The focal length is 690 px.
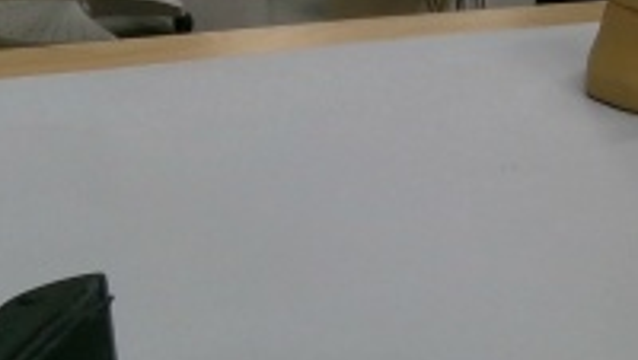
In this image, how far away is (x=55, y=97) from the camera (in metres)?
0.390

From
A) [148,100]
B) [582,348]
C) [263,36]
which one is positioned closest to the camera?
[582,348]

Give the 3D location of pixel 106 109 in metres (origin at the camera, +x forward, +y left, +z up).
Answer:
(0.383, 0.113, 0.036)

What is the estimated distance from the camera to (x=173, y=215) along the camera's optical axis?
0.995 feet

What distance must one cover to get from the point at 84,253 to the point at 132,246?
0.018m

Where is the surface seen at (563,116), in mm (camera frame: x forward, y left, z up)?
(416, -147, 38)

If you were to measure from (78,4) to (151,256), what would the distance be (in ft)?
5.996

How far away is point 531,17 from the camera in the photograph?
619 millimetres

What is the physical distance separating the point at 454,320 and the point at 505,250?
0.181 ft

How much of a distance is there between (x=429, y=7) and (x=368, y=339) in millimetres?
1597

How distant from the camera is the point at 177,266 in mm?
274

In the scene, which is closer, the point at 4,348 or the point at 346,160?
the point at 4,348

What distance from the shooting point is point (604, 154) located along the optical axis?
0.380 m

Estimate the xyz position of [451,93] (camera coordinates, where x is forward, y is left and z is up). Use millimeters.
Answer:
(431, -82, 52)

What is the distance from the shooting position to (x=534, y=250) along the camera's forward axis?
298 mm

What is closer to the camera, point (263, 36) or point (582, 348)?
point (582, 348)

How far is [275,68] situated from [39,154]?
160 mm

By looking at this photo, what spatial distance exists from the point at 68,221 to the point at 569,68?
34.9cm

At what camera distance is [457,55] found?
486mm

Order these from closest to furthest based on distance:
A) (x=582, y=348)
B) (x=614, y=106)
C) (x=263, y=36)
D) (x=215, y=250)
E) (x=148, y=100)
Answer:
(x=582, y=348)
(x=215, y=250)
(x=148, y=100)
(x=614, y=106)
(x=263, y=36)

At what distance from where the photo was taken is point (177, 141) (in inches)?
14.14

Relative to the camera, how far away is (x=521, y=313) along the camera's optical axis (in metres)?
0.262

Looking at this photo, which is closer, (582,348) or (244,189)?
(582,348)
